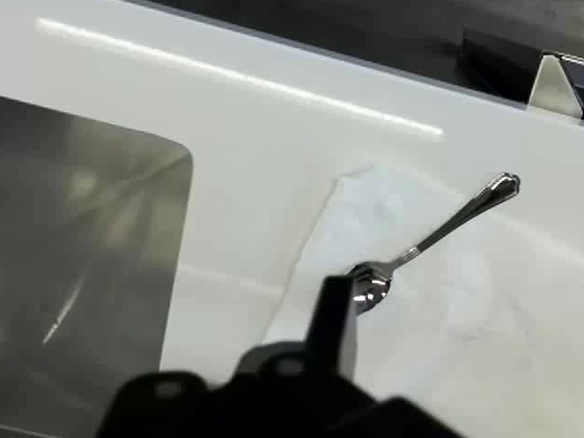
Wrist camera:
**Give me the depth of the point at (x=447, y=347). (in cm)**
51.7 cm.

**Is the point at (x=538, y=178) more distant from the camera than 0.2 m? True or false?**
True.

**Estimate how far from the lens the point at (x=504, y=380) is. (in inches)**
20.4 in.

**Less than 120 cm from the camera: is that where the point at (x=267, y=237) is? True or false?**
True.

